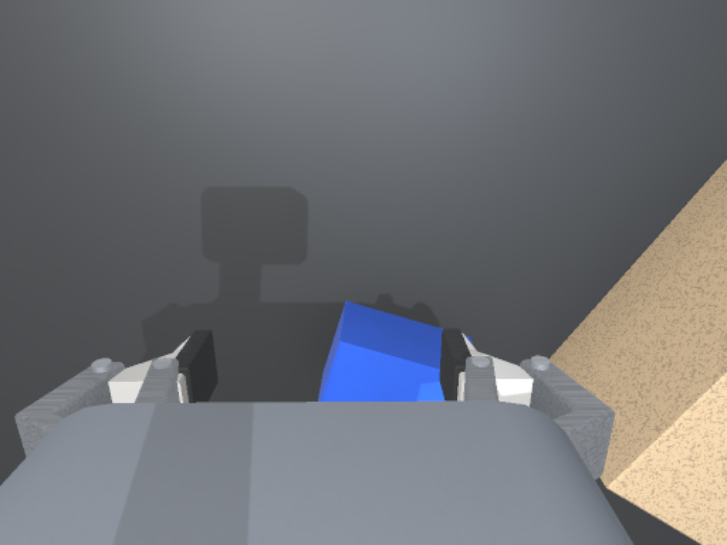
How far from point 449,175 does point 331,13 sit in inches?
3.55

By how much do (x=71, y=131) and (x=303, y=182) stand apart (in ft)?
0.371

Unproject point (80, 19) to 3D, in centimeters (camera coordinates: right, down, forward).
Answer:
(-12.7, -11.3, 22.0)

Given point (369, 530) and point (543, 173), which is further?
point (543, 173)

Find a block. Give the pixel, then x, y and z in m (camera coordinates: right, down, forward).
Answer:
[382,359], at (0.009, 0.039, 0.218)

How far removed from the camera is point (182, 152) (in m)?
0.239

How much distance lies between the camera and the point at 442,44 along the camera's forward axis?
0.220 meters

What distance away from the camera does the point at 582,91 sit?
8.88 inches

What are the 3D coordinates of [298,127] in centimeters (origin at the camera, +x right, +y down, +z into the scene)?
(-3.1, -6.9, 23.3)

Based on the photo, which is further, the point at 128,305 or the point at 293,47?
the point at 128,305

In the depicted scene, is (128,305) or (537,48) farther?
(128,305)

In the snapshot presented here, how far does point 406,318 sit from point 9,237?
0.211 meters

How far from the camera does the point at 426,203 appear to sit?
0.244 meters

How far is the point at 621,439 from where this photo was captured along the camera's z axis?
198 millimetres

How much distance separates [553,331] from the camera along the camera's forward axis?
0.266 meters

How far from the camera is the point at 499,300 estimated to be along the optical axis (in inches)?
10.25

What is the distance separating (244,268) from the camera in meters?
0.258

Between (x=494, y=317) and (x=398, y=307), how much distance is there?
52mm
